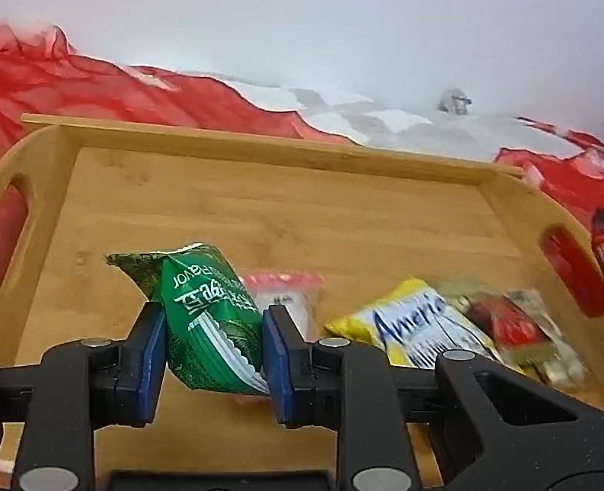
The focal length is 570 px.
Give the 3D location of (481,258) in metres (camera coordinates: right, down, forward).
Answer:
(0.118, 0.010, 0.361)

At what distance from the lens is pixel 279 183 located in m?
0.377

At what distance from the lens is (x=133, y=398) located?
9.8cm

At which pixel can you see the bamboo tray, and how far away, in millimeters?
(284, 187), 373 millimeters

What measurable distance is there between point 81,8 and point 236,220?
14.08 inches

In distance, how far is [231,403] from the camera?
0.765 ft

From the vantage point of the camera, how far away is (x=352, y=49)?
61.8 cm

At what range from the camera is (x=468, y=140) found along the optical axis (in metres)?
0.554

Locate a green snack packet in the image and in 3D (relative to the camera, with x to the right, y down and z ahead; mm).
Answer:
[212, 328], at (-21, 20, 136)

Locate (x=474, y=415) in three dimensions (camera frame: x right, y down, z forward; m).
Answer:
(0.026, 0.026, 0.081)

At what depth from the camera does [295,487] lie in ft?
0.214

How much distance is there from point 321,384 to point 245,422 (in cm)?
13.4

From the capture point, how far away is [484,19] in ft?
2.031

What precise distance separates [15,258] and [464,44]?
56.5 centimetres

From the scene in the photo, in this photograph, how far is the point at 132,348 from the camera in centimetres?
11.0

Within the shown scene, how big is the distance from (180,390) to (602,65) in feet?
2.369

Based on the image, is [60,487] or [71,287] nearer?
[60,487]

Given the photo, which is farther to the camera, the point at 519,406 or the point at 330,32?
the point at 330,32
